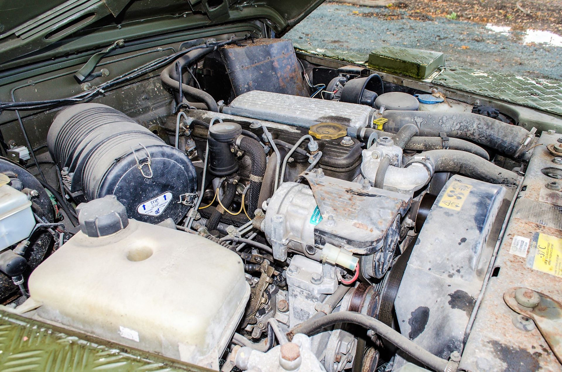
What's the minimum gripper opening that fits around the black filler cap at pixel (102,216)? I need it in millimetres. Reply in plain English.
The width across the black filler cap at pixel (102,216) works out to 67 mm.
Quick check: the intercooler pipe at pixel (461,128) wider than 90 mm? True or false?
False
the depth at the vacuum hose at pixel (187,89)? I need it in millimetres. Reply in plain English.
The distance between the lens and the vacuum hose at pixel (187,89) is 1121 mm.
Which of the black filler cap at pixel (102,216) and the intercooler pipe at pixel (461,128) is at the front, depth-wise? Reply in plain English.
Comparing the black filler cap at pixel (102,216) with the intercooler pipe at pixel (461,128), the nearer to the camera is the black filler cap.
